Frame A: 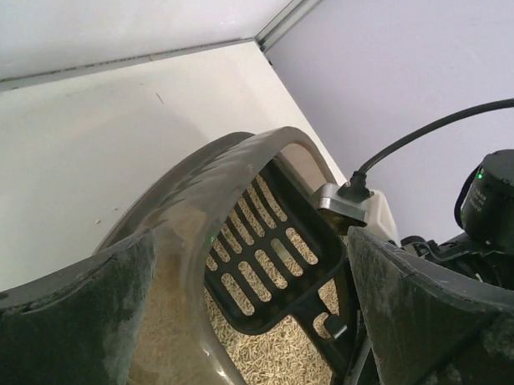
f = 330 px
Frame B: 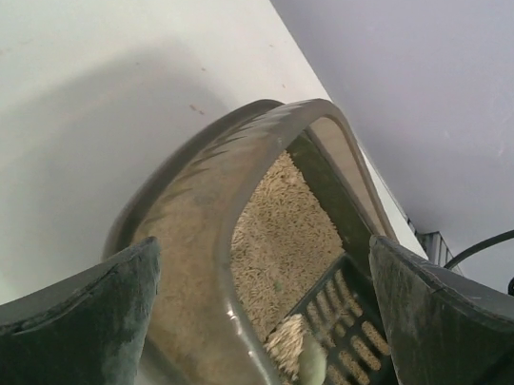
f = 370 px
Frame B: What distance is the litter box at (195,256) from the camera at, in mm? around 174 millimetres
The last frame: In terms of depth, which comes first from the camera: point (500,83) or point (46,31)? point (46,31)
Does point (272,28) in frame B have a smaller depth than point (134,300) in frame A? no
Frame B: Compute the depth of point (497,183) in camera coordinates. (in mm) around 621 millimetres
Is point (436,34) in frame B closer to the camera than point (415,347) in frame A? no
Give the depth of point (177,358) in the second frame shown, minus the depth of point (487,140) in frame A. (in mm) -362 millimetres
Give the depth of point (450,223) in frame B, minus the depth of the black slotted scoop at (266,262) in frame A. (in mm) 478 millimetres
